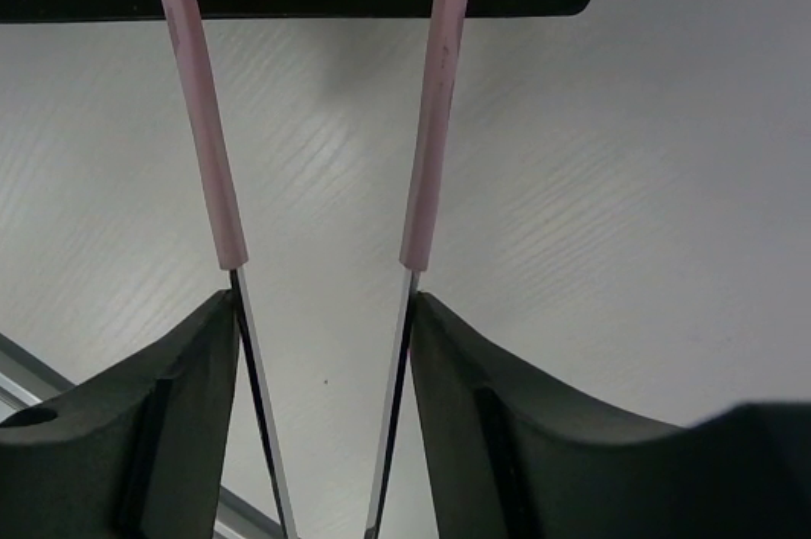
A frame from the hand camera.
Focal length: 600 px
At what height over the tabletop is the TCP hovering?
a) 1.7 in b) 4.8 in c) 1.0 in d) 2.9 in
d
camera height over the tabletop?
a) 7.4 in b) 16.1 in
a
